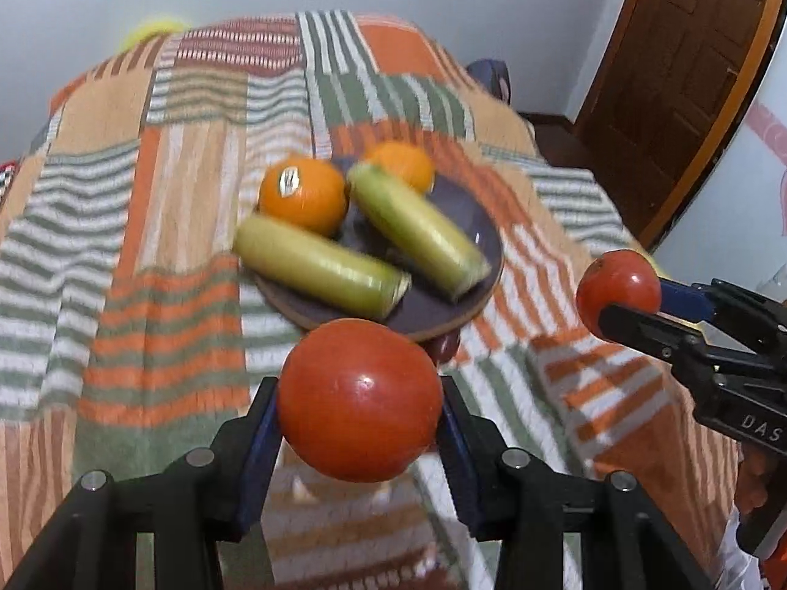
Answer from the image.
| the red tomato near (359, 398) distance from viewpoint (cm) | 9.3 |
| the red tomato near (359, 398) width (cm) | 4.7 |
